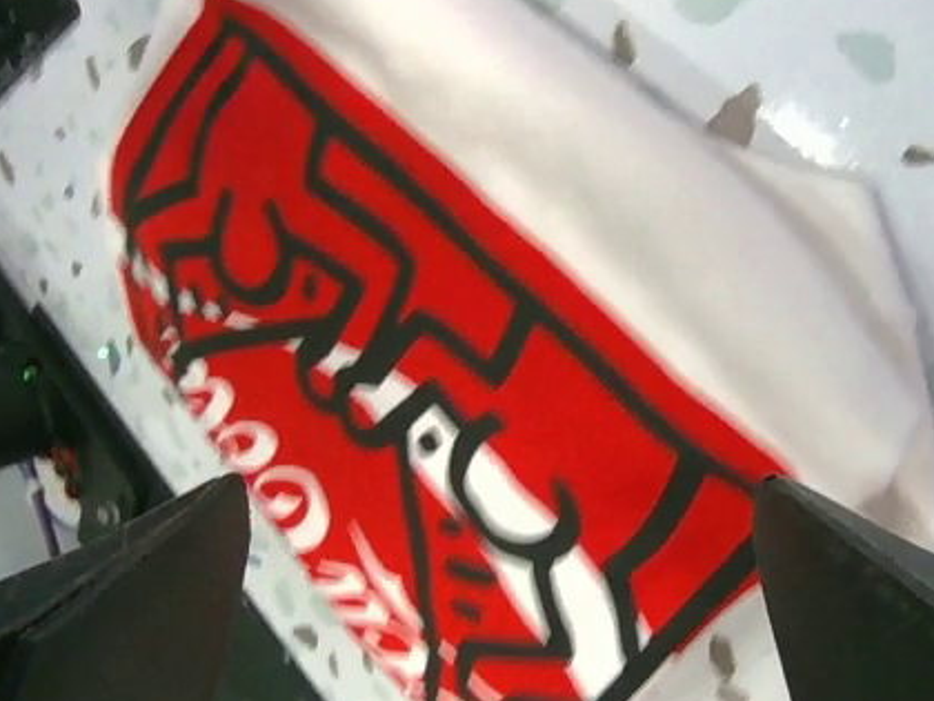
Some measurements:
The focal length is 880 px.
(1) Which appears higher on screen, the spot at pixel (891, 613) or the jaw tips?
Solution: the jaw tips
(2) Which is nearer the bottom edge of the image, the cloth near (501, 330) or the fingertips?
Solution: the fingertips
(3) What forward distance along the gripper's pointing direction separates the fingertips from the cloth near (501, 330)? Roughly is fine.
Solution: 0.07 metres
